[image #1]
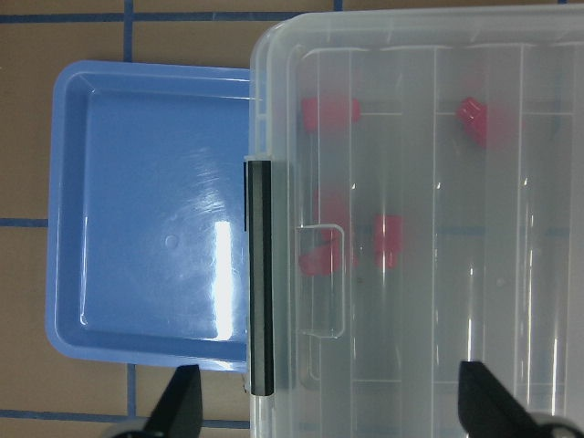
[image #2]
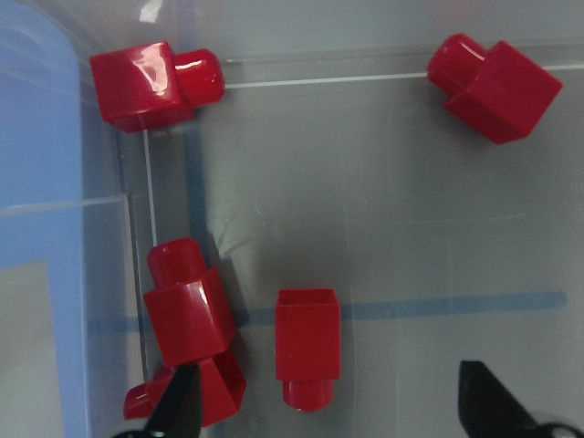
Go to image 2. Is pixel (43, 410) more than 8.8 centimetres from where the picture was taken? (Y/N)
Y

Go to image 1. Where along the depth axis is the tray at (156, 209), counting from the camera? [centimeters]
49.0 centimetres

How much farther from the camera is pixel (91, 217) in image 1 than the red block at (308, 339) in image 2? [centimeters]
29.2 centimetres

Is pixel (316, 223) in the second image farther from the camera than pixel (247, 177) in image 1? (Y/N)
N

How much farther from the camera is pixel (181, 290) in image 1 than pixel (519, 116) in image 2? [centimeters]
29.5 centimetres

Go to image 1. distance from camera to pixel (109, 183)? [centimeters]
49.1 centimetres

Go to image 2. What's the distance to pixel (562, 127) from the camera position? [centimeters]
23.6 centimetres

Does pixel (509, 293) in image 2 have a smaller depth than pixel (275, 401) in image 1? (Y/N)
Y

